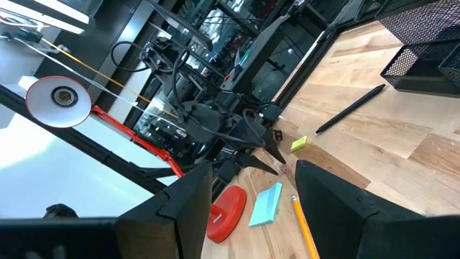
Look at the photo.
Given the organizer seen at x=422, y=21 and the tiny yellow block, the closer one to the gripper is the organizer.
